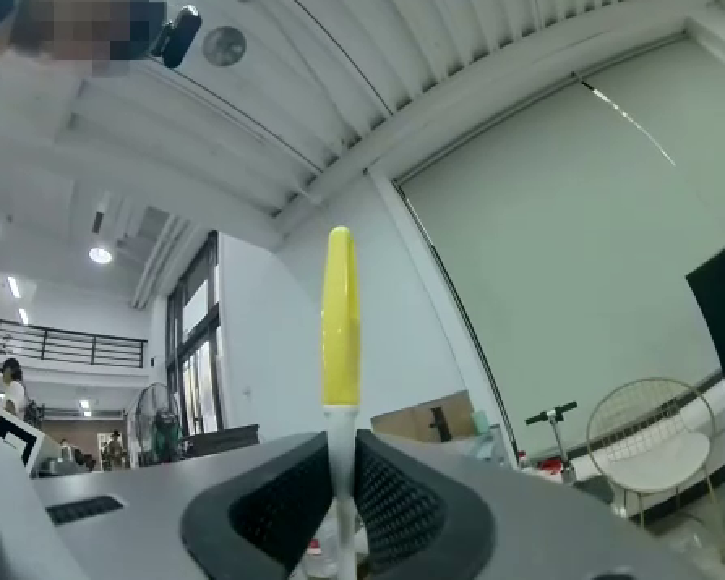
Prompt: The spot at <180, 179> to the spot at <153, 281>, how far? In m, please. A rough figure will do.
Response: Approximately 5.2 m

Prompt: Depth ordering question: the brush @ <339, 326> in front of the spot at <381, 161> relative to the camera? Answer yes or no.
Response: Yes

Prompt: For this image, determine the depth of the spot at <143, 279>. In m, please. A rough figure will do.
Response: Approximately 4.9 m

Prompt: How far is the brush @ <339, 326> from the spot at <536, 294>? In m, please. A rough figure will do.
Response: Approximately 1.5 m

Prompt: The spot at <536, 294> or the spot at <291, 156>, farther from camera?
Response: The spot at <291, 156>

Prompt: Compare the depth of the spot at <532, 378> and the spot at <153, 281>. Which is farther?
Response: The spot at <153, 281>

